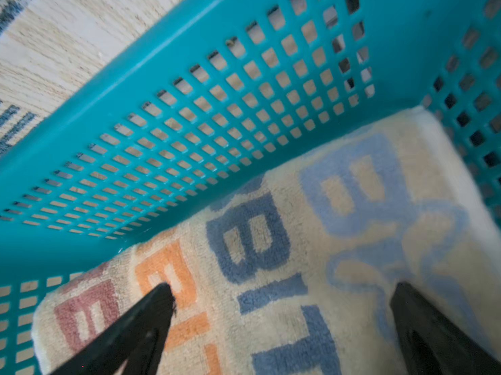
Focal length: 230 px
Query: How would you describe where the teal basket at (283, 58) is, relative to the fingers, on all three gripper axes?
Result: right 0.1 inches / up 3.3 inches / forward 2.4 inches
Query: How long is a straight line from the fingertips to the lettered towel at (283, 267)?
Result: 0.8 inches
